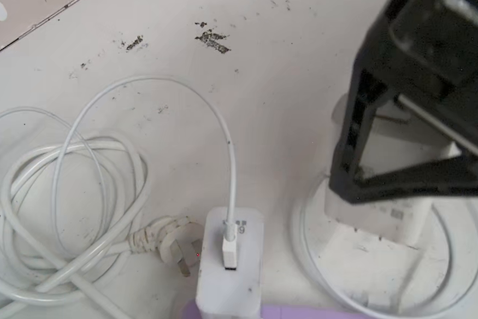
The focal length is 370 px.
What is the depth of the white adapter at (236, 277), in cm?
16.7
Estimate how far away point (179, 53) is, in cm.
40.3
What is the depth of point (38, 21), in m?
0.521
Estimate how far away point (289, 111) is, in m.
0.329
